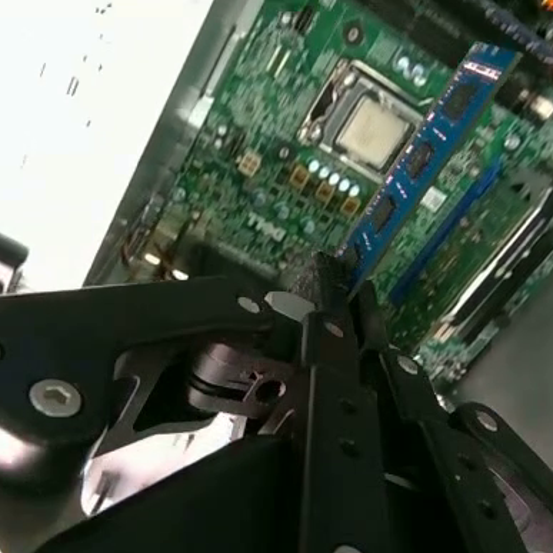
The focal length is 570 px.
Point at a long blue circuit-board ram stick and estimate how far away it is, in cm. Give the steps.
Position in the image: (486, 66)
Opposite edges: (350, 271), (499, 48)
Apparent size = √((499 − 350)² + (271 − 48)²) = 268 px
Physical size ≈ 6.7 cm
Distance from the camera = focal length × physical size ÷ apparent size = 570 × 6.7 ÷ 268 = 14.2 cm
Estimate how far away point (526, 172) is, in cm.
31.0
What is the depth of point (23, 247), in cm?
21.9
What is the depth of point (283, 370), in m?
0.117
